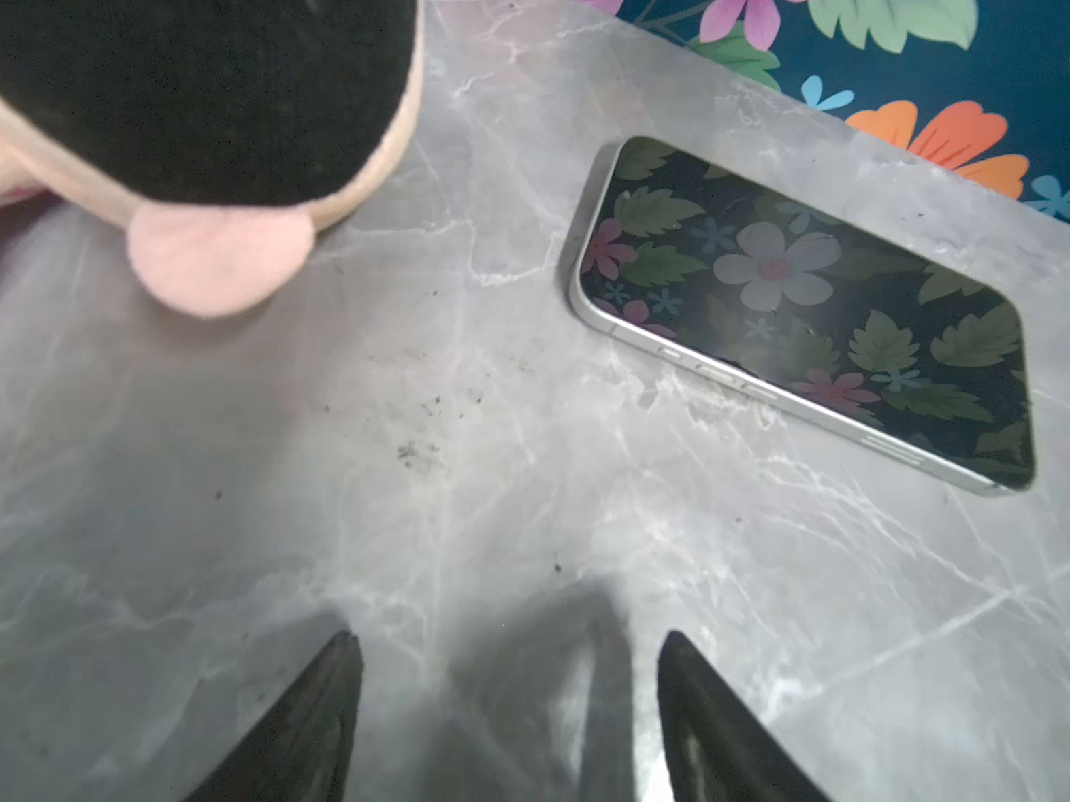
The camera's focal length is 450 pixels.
Question: If the image were wrongly displayed as its mirror image, which way would one look from the doll to find the phone, right or left?
Answer: Left

Question: Which way would you flick the phone, left or right from the camera's view, to widen its gap to the doll?
Answer: Right

